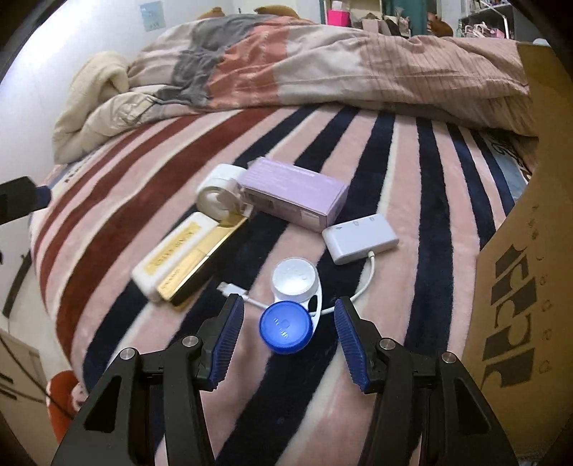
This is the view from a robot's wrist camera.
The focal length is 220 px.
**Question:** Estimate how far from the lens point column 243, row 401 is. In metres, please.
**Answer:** Relative to the camera, point column 243, row 401 sits at a depth of 0.102 m.

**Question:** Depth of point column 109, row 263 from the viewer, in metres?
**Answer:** Looking through the camera, point column 109, row 263 is about 0.166 m away.

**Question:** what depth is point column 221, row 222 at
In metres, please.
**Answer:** The estimated depth of point column 221, row 222 from the camera is 0.172 m.

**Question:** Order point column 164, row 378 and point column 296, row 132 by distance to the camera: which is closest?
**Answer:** Between point column 164, row 378 and point column 296, row 132, the one closer to the camera is point column 164, row 378.

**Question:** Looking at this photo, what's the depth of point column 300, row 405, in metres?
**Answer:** Point column 300, row 405 lies at roughly 0.098 m from the camera.

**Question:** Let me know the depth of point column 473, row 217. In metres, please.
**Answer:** The scene depth at point column 473, row 217 is 0.163 m.

